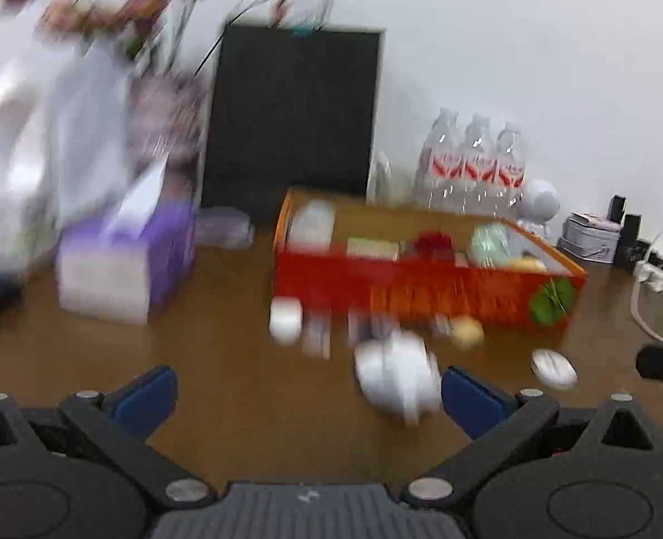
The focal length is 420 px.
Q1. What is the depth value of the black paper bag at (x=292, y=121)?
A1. roughly 591 millimeters

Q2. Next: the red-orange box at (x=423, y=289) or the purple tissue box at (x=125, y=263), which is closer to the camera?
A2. the purple tissue box

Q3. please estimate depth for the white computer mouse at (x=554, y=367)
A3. roughly 328 millimeters

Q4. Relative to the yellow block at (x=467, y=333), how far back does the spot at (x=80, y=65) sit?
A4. roughly 268 millimeters

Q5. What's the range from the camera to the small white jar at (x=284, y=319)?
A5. roughly 356 millimeters

